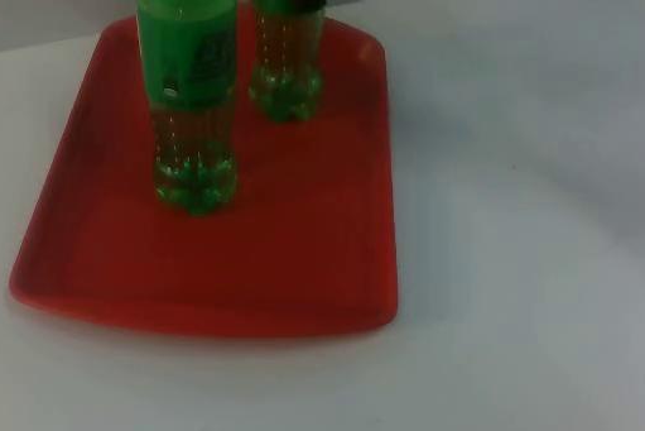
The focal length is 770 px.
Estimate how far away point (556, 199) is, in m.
0.59
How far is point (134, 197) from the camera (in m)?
0.58
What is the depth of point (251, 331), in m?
0.47
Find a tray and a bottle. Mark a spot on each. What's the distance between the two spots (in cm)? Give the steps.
Tray: pixel (295, 262), depth ≈ 54.0 cm
Bottle: pixel (186, 34), depth ≈ 45.1 cm
Gap in the image plane ≈ 14.2 cm
Depth gap = 54.0 - 45.1 = 8.9 cm
Straight-line distance = √(gap in the image plane² + depth gap²) = √(14.2² + 8.9²) = 16.8 cm
